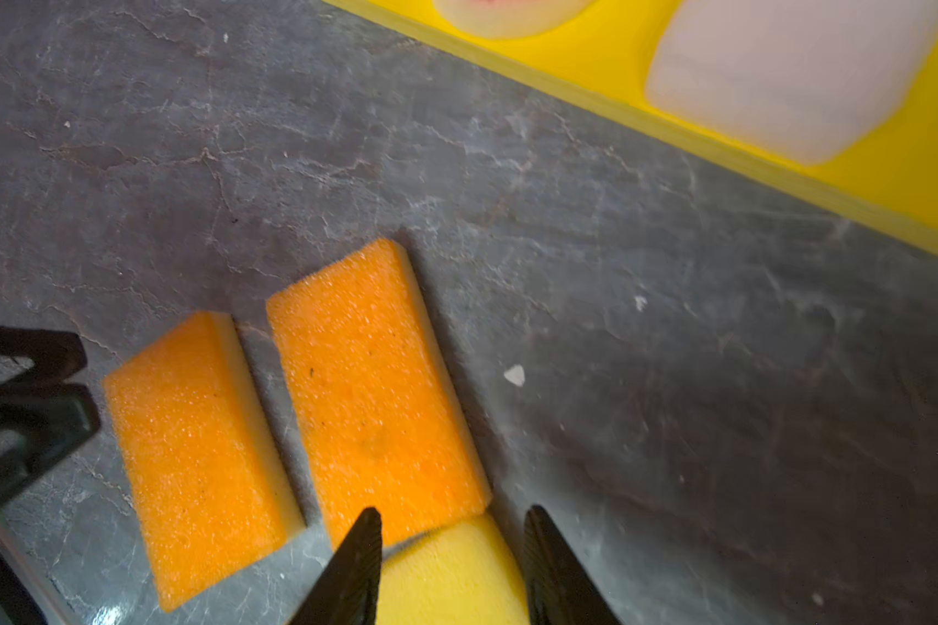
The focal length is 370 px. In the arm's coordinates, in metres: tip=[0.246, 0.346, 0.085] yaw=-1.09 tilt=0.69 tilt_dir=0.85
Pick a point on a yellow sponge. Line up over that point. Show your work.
Yellow sponge: pixel (450, 593)
Going straight down, the gripper lands at: (482, 478)
Offset right in the image: about -0.010 m
Offset up in the image: about -0.037 m
Image right, in the arm's axes = (cos(yaw), sin(yaw)) = (cos(-1.09), sin(-1.09)) = (0.462, -0.887)
Image up, in the arm's axes = (-sin(yaw), cos(yaw)) = (0.887, 0.462)
Move = offset right * image right + offset up * image up = -0.010 * (0.462, -0.887) + (-0.037) * (0.887, 0.462) = (-0.037, -0.008) m
Goal = tip + move = (0.246, 0.346) + (-0.037, -0.008) = (0.209, 0.338) m
Distance to move = sqrt((-0.037)^2 + (-0.008)^2) = 0.038 m
Lined up before moving (within 0.02 m)? 0.038 >= 0.02, so no
